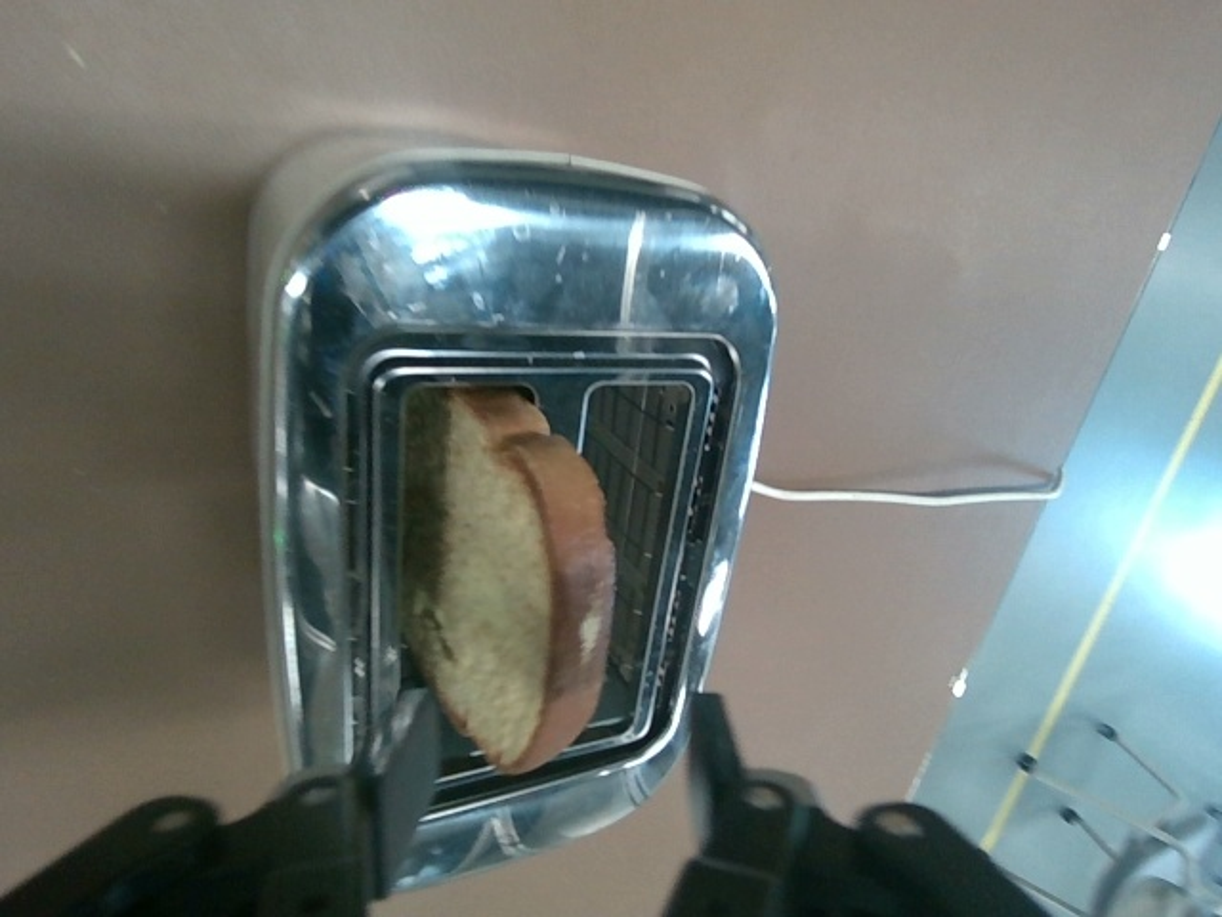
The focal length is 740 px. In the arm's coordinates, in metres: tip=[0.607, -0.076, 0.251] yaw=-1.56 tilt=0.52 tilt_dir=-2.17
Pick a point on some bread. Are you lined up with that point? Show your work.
Bread: at (506, 545)
Going straight down, the gripper lands at: (522, 654)
Gap right in the picture ~ 0.002 m
Gap up in the picture ~ 0.025 m
Picture right, in the arm's axes = (cos(yaw), sin(yaw)) = (cos(-1.56), sin(-1.56)) = (0.011, -1.000)
Picture up, in the arm's axes = (-sin(yaw), cos(yaw)) = (1.000, 0.011)
Move = gap right * picture right + gap up * picture up = 0.002 * (0.011, -1.000) + 0.025 * (1.000, 0.011) = (0.025, -0.002) m
Goal = tip + move = (0.607, -0.076) + (0.025, -0.002) = (0.632, -0.078) m
Distance to move = sqrt(0.025**2 + (-0.002)**2) = 0.025 m
Lined up (within 0.02 m)? 0.025 >= 0.02, so no
